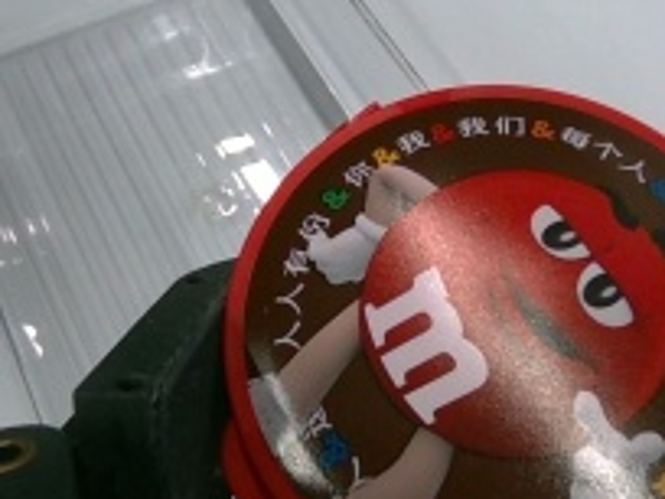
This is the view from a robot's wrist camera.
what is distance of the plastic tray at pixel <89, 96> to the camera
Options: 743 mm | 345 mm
345 mm
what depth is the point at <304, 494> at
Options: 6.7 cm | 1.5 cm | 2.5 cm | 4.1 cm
6.7 cm
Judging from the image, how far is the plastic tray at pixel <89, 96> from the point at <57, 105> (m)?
0.015 m
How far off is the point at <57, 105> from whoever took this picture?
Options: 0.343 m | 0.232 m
0.343 m
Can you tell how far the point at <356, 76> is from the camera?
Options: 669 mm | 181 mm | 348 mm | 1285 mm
348 mm
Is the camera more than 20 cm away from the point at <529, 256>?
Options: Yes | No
No
